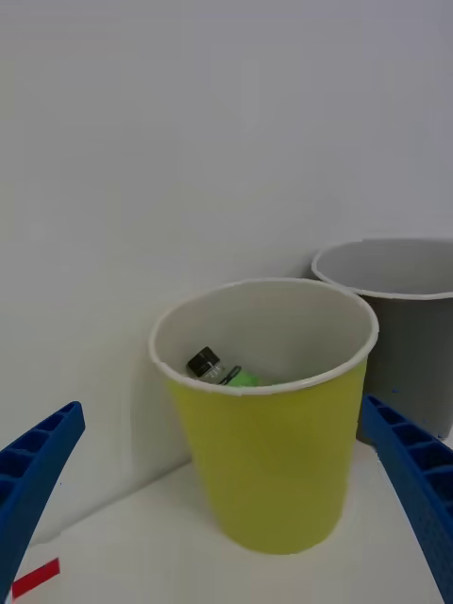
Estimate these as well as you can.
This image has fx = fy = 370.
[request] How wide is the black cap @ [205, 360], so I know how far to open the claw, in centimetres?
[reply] 3.4 cm
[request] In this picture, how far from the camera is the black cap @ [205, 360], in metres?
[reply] 0.432 m
